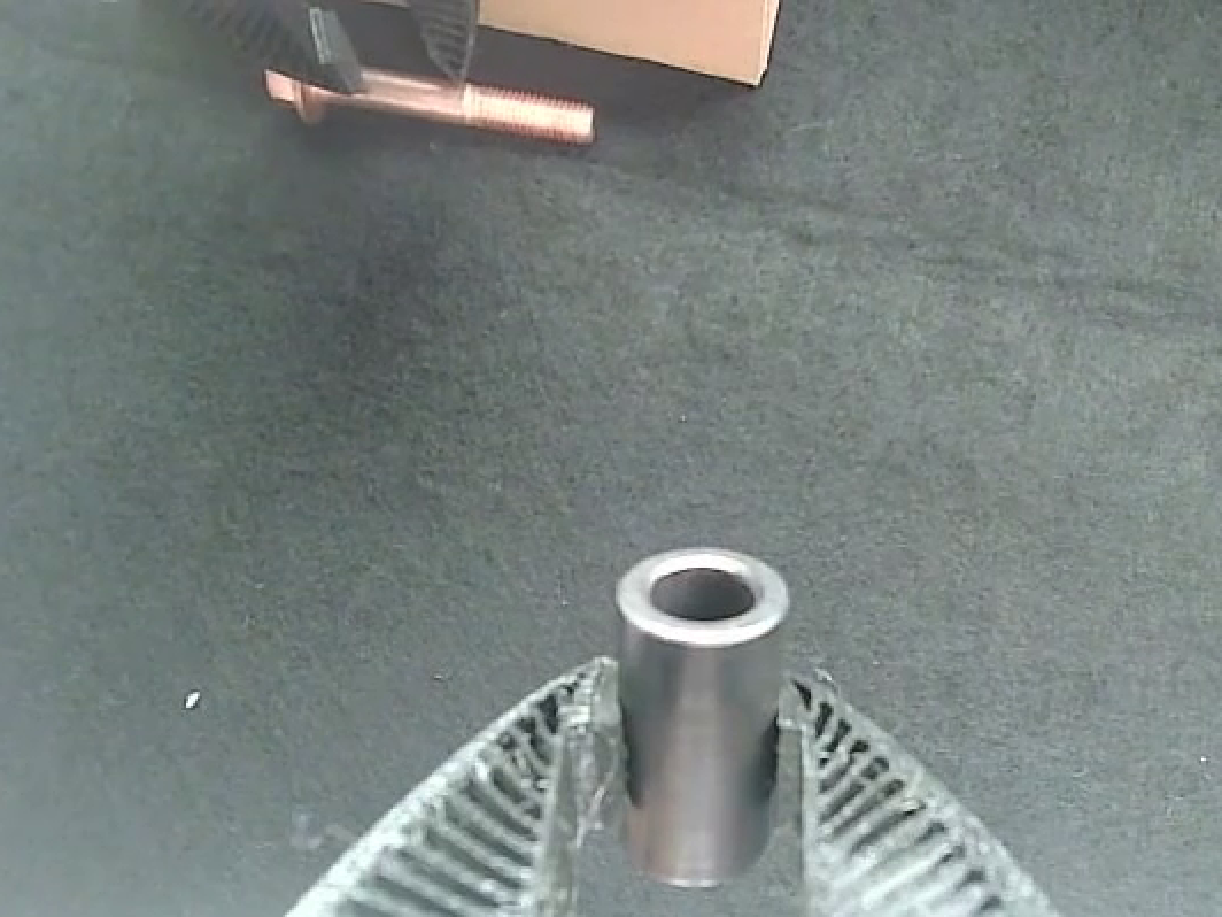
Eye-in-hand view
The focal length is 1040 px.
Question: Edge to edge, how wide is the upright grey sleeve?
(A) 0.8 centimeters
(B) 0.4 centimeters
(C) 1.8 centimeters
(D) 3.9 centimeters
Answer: C

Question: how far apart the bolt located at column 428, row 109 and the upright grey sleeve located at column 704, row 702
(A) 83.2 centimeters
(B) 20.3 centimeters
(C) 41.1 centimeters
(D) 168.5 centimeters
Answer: B

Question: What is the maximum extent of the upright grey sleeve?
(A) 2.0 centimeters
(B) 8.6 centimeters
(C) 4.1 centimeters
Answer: C

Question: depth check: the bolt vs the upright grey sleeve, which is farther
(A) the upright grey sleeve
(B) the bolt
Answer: B

